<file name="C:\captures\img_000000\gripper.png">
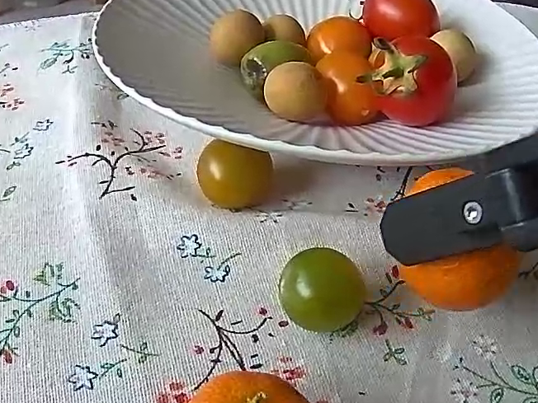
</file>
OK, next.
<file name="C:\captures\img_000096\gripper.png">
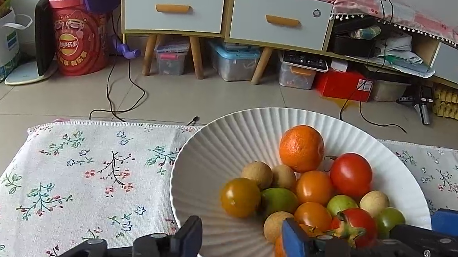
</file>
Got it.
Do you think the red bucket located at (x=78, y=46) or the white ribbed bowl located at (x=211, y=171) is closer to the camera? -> the white ribbed bowl
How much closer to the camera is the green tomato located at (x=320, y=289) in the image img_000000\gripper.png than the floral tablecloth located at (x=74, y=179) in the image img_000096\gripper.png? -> 5.4 cm
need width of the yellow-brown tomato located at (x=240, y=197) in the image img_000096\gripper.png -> 2.8 cm
